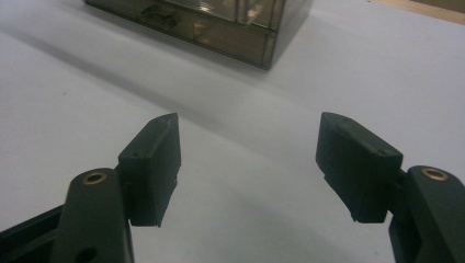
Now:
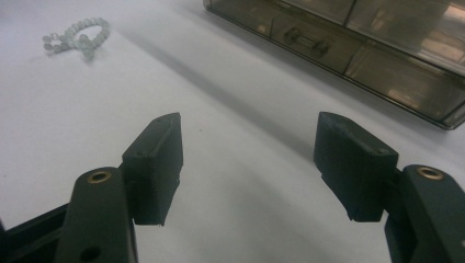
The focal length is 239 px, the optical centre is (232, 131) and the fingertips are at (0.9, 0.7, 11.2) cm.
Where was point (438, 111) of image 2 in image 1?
[256, 56]
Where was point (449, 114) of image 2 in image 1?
[262, 57]
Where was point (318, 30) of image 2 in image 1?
[168, 8]
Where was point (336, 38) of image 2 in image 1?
[182, 13]
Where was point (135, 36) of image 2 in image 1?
[15, 31]
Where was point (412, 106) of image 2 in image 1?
[242, 56]
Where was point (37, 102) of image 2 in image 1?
out of view
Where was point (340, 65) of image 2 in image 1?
[188, 32]
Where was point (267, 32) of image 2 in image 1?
[133, 15]
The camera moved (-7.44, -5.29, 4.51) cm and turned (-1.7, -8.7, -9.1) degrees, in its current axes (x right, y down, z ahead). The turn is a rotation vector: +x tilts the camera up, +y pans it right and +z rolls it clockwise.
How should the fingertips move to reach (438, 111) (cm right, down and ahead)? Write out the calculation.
Same point in image 1: (256, 56)
Lens distortion: small
Corrected for the turn = (256, 56) rotated by (1.7, 8.7, 9.1) degrees = (307, 54)
Disparity in x = 307 - 438 = -131 px
Pixels from centre = 307 - 232 = 75 px
Depth = (focal length * move right - pixels from centre * move ahead) / disparity = (239 * (-7.44) - 75 * 4.51) / (-131) = (-1778.16 - 338.25) / (-131) = -2116.41 / (-131) = 16.2 cm
Right of the camera = (x - centre x) * depth / focal length = (438 - 232) * 16.2 / 239 = 14.0 cm
Down from the camera = (y - centre y) * depth / focal length = (111 - 131) * 16.2 / 239 = -1.4 cm
Offset = (right, down, depth) - fingertips = (14.0, -1.4, 16.2) - (0.9, 0.7, 11.2) = (13.1, -2.1, 5.0) cm
Between the fingers? no
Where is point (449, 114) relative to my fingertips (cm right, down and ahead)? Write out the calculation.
Same point in image 1: (262, 57)
Lens distortion: small
Corrected for the turn = (262, 57) rotated by (1.7, 8.7, 9.1) degrees = (313, 55)
Disparity in x = 313 - 449 = -136 px
Pixels from centre = 313 - 232 = 81 px
Depth = (focal length * move right - pixels from centre * move ahead) / disparity = (239 * (-7.44) - 81 * 4.51) / (-136) = (-1778.16 - 365.31) / (-136) = -2143.47 / (-136) = 15.8 cm
Right of the camera = (x - centre x) * depth / focal length = (449 - 232) * 15.8 / 239 = 14.3 cm
Down from the camera = (y - centre y) * depth / focal length = (114 - 131) * 15.8 / 239 = -1.1 cm
Offset = (right, down, depth) - fingertips = (14.3, -1.1, 15.8) - (0.9, 0.7, 11.2) = (13.4, -1.8, 4.6) cm
Between the fingers? no
